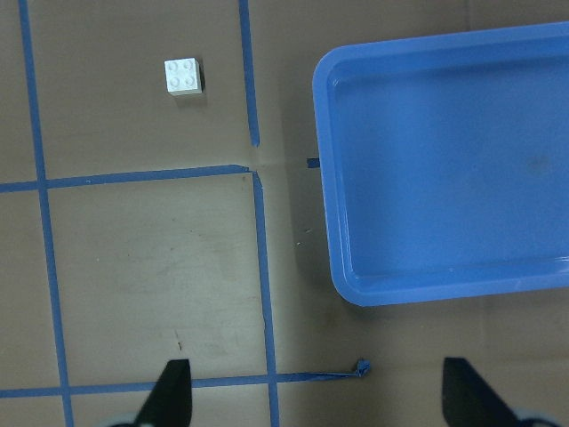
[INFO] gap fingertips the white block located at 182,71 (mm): 361
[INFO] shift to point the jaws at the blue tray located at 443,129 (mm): right: 154, up: 117
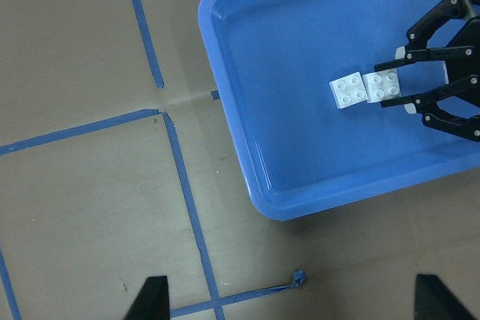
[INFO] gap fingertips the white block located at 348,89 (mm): 312
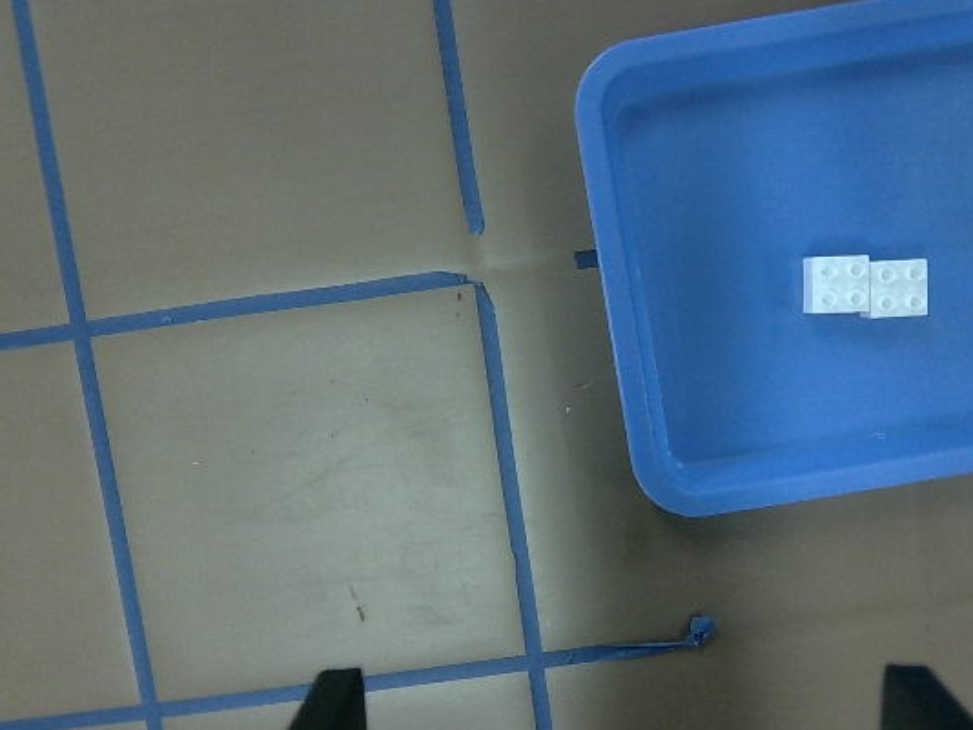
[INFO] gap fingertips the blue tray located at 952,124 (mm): 439
